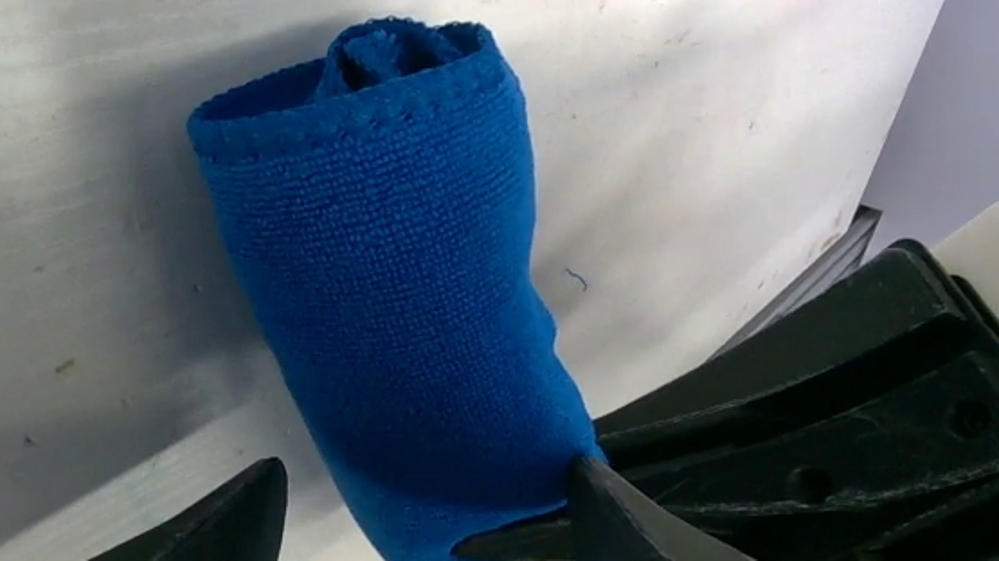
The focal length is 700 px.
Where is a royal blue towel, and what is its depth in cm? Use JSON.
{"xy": [369, 171], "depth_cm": 10.0}
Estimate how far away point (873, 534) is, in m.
0.15
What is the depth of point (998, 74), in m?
0.54
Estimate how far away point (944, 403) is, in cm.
14.1
